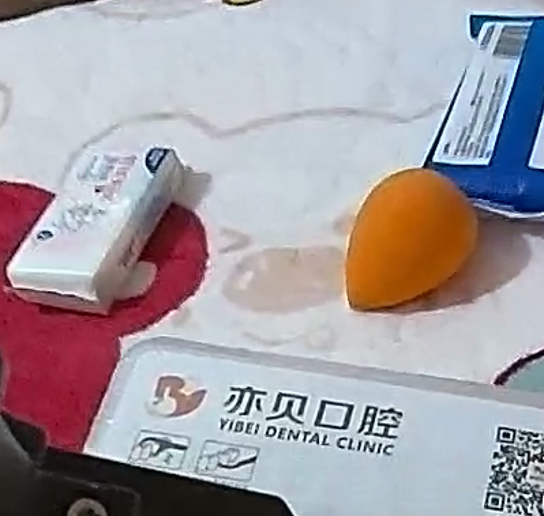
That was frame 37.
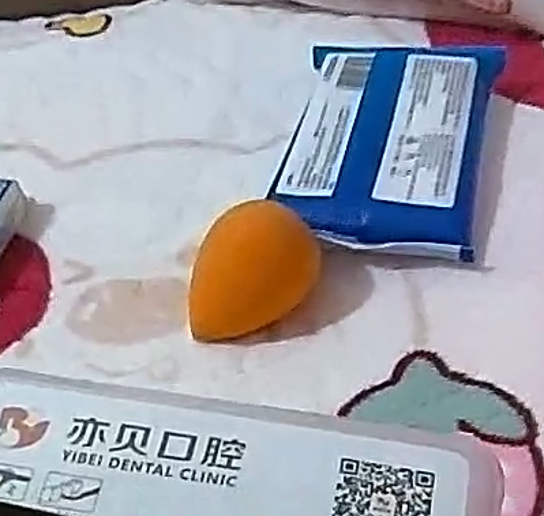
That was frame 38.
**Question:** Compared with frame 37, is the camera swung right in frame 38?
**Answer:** yes

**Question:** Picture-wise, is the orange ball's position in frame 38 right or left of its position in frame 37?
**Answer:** left

